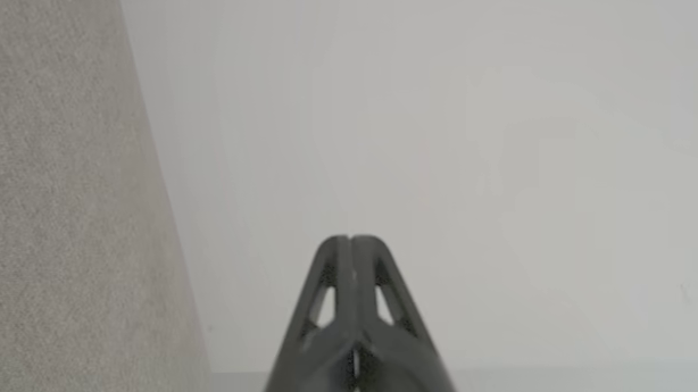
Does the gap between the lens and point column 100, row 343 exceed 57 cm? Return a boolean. false
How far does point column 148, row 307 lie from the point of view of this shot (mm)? roughly 396 mm
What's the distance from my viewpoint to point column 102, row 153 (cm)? roughly 32.7 cm
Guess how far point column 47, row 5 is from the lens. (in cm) roughly 27.0 cm
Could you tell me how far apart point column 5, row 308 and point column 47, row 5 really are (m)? roughly 0.144 m
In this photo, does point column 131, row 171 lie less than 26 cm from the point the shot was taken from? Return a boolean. false
